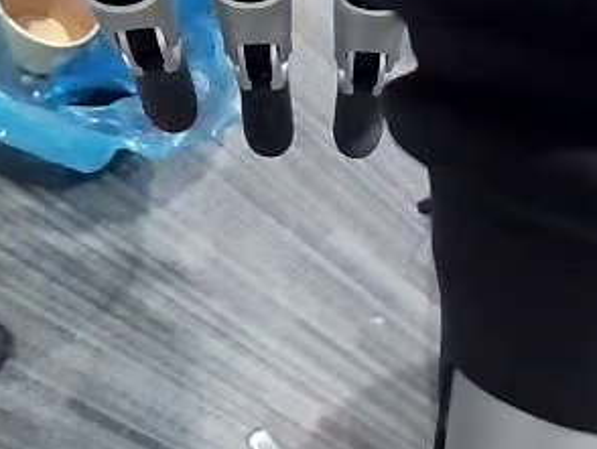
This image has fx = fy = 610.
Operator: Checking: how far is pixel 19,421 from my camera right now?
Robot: Measured from the camera, pixel 19,421 is 59.2 centimeters away.
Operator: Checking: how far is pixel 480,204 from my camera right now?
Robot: Measured from the camera, pixel 480,204 is 6.2 centimeters away.
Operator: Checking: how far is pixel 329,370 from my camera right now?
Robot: Measured from the camera, pixel 329,370 is 71.7 centimeters away.
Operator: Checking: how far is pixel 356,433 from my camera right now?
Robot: Measured from the camera, pixel 356,433 is 72.4 centimeters away.
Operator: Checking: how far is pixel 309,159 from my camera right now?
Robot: Measured from the camera, pixel 309,159 is 72.5 centimeters away.
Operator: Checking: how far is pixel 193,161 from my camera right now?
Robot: Measured from the camera, pixel 193,161 is 67.3 centimeters away.
